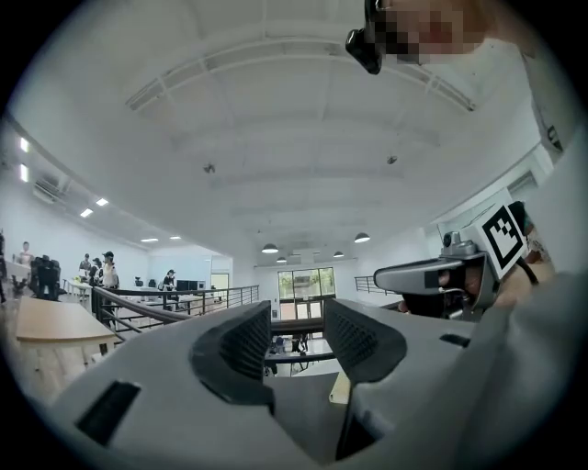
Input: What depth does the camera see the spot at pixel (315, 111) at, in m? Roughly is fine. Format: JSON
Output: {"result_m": 1.85}
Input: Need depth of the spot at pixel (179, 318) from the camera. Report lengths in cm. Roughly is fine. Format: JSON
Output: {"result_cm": 67}
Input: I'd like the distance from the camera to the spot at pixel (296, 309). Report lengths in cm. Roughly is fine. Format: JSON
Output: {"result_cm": 748}
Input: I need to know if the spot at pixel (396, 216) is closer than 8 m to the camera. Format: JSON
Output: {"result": true}
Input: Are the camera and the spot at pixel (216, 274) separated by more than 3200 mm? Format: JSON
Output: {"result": true}
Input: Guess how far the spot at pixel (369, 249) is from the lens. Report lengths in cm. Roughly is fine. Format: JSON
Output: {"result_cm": 686}
